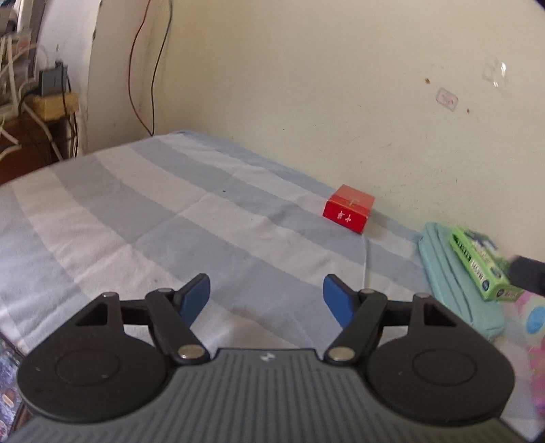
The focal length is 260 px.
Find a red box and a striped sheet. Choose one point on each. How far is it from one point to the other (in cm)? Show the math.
Red box: pixel (348, 208), depth ≈ 30.0 cm
Striped sheet: pixel (143, 218), depth ≈ 22.2 cm
Gap across the image ≈ 21.7 cm
Depth gap = 30.0 - 22.2 = 7.8 cm
Distance = √(gap across the image² + depth gap²) = √(21.7² + 7.8²) = 23.1 cm
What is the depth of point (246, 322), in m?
0.165
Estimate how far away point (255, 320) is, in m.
0.168
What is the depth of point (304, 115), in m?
0.381
